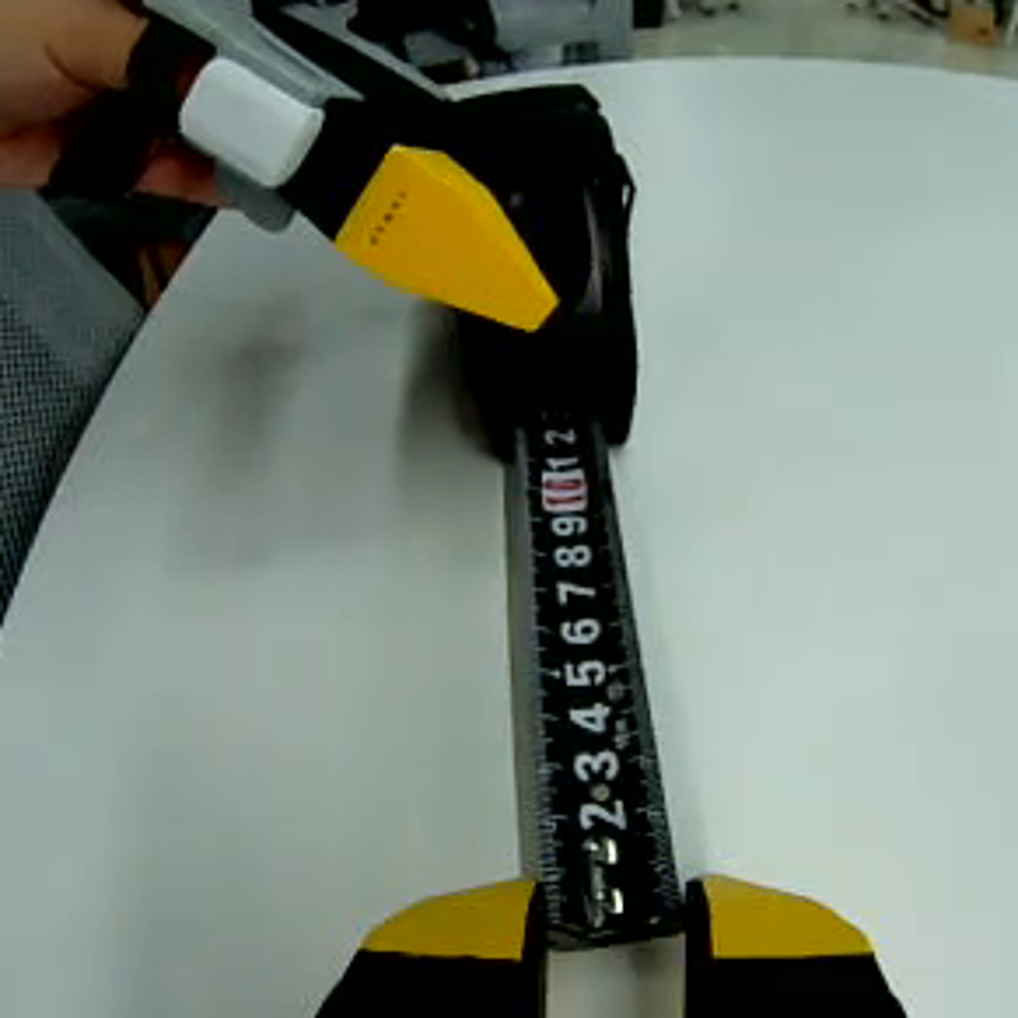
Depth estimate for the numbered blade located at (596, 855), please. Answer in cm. 11.2 centimetres.
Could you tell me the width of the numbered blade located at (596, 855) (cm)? 2.6 centimetres.
